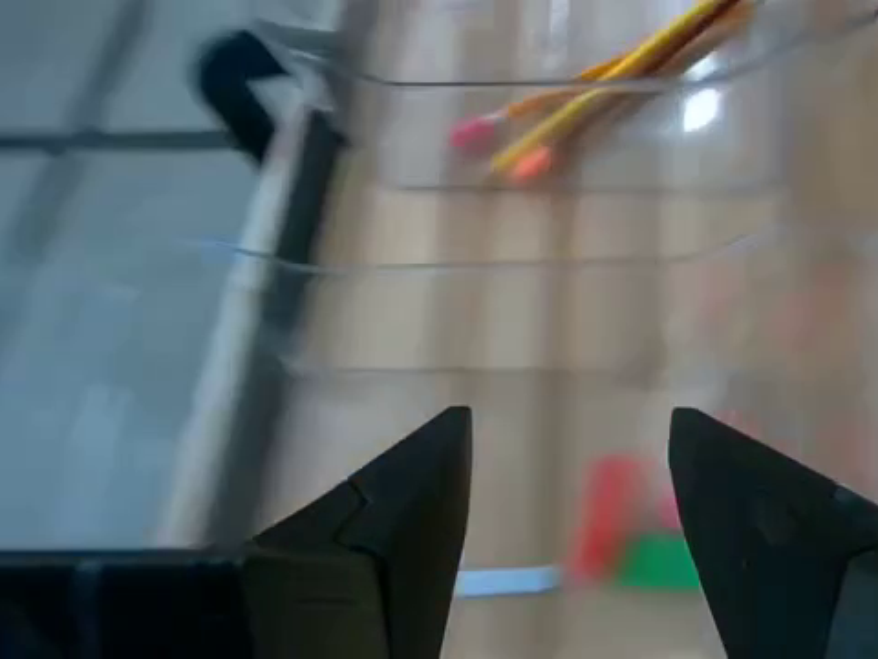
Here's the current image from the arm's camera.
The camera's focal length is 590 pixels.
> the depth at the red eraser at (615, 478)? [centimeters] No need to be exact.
Depth: 25 cm.
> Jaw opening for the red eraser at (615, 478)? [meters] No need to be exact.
0.02 m
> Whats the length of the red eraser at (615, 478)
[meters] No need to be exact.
close to 0.05 m
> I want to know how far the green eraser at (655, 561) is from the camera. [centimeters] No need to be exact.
23 cm, roughly.
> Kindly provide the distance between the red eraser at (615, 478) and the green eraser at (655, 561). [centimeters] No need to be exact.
Approximately 4 cm.
